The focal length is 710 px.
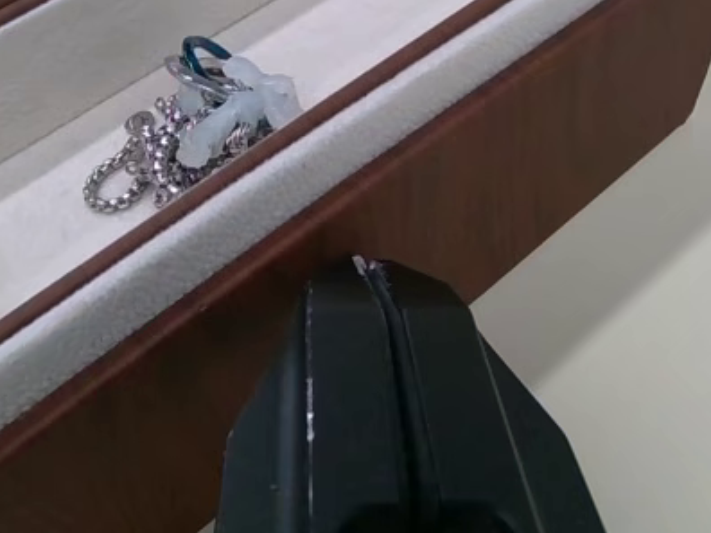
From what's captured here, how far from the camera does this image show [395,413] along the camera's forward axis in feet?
0.208

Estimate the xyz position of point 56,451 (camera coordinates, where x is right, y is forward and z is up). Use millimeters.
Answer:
(-34, 79, -21)

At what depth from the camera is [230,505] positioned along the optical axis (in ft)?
0.207

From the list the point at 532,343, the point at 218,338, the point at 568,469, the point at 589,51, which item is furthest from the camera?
the point at 532,343

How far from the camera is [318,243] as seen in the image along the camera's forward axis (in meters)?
0.090

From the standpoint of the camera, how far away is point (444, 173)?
0.334ft

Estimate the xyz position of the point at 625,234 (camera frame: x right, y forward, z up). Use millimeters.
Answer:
(54, 144, 7)

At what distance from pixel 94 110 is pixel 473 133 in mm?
84

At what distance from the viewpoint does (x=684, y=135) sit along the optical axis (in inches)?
6.19

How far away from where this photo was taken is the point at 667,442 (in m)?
0.117

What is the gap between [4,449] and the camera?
7.5 centimetres

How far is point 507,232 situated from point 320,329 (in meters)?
0.062

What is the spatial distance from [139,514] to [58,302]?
0.037 metres

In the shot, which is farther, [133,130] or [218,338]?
[133,130]

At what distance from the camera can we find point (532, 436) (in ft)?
0.216

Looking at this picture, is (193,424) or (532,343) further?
(532,343)

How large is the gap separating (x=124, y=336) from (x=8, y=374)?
0.51 inches

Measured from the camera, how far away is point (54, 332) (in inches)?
2.91

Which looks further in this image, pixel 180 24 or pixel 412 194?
pixel 180 24

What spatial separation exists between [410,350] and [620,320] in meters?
0.074

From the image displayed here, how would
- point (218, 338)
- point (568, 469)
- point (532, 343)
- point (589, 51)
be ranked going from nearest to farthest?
point (568, 469) < point (218, 338) < point (589, 51) < point (532, 343)

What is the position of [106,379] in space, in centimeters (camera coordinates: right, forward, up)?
(-2.8, 7.9, -1.3)

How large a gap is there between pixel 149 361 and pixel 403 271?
33mm
